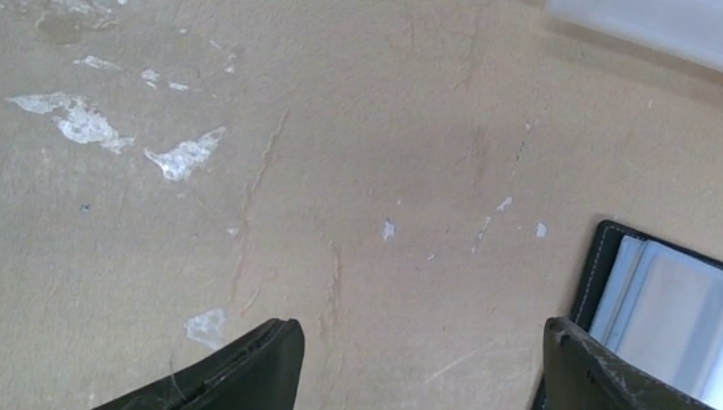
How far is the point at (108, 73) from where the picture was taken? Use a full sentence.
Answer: The point at (108, 73) sits 23.7 centimetres from the camera.
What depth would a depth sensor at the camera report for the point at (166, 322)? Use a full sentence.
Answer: In camera coordinates, the point at (166, 322) has a depth of 24.4 centimetres.
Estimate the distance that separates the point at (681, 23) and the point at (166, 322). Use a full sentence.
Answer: A string stretched from the point at (681, 23) to the point at (166, 322) would measure 24.2 centimetres.
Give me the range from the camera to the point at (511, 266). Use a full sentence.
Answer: From the viewpoint of this photo, the point at (511, 266) is 25.7 centimetres away.
